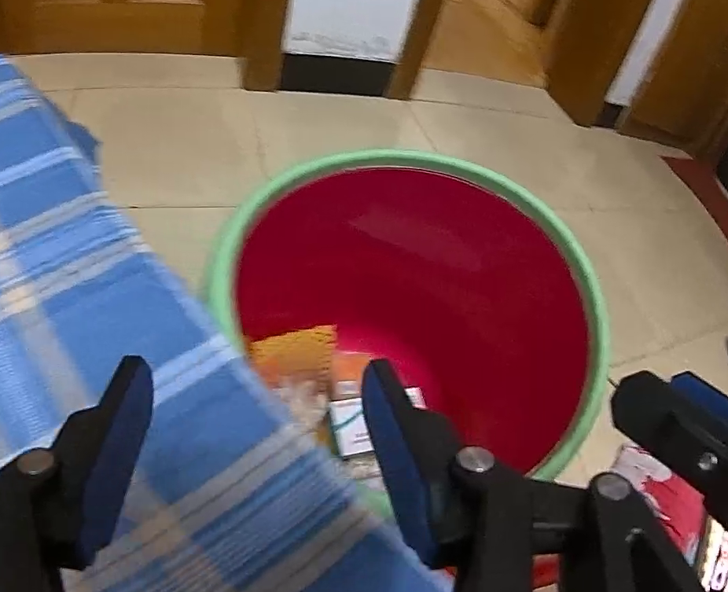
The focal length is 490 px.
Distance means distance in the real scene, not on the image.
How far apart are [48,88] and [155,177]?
1.691 feet

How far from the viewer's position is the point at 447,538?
72 mm

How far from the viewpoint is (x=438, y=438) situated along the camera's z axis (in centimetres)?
9.3

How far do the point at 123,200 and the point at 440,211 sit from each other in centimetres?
80.2

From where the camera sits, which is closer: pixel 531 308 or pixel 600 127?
pixel 531 308

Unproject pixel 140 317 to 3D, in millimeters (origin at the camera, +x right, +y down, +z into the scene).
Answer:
(-90, 10, 182)

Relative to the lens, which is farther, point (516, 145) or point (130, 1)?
point (516, 145)

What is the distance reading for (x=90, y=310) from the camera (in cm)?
17.6

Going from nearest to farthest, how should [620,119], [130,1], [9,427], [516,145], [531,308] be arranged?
[9,427]
[531,308]
[130,1]
[516,145]
[620,119]

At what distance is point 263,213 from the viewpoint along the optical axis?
276 mm

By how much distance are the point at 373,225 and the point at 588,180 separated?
1404mm

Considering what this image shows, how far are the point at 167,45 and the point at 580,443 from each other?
150.1 centimetres

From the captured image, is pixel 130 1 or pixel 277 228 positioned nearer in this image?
pixel 277 228

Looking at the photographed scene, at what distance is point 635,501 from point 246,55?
1367mm

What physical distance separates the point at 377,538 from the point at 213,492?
6.1 centimetres

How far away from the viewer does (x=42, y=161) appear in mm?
215

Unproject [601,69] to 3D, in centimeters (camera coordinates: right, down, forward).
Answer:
(98.1, -83.0, 158.6)

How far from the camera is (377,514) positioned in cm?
16.6

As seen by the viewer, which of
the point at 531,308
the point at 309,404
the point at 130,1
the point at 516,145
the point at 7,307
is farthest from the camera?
the point at 516,145

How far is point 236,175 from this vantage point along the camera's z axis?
1.043 m

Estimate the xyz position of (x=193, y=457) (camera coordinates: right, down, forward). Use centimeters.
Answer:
(-5.8, 5.9, 15.7)

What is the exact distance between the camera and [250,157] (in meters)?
1.091

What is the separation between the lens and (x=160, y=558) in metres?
0.133
